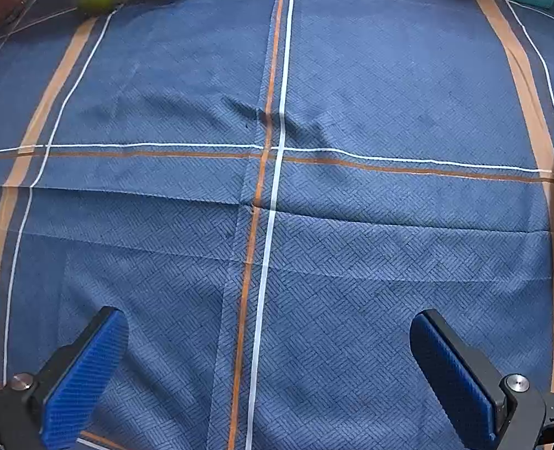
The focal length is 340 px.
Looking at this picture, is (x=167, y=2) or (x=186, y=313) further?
(x=167, y=2)

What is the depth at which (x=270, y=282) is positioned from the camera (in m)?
0.19

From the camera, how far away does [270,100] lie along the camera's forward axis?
0.23 m

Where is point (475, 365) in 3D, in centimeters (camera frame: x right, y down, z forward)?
(5.3, 3.8, 7.4)

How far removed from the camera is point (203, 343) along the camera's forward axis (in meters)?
0.18

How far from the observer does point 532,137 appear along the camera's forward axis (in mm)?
200

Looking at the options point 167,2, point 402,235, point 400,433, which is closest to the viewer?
point 400,433

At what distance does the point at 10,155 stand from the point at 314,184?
0.925 feet

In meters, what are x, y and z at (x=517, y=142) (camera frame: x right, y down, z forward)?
(0.179, -0.058, 0.200)

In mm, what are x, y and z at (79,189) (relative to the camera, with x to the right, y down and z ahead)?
(-147, -25, 222)

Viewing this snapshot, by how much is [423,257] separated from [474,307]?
4.5 centimetres

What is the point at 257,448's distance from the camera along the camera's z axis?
6.24 inches

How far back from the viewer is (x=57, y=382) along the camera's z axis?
6.4 centimetres

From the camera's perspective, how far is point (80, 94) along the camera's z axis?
0.26 meters

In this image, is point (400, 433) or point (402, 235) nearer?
point (400, 433)

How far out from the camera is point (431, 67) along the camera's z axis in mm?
225

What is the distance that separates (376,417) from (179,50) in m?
0.31

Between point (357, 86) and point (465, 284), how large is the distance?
0.505 ft

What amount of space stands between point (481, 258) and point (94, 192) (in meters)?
0.27

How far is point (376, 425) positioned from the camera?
0.513 ft

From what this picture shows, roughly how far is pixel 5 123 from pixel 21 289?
0.19m

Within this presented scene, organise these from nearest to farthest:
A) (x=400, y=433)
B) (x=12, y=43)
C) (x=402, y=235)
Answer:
1. (x=400, y=433)
2. (x=402, y=235)
3. (x=12, y=43)
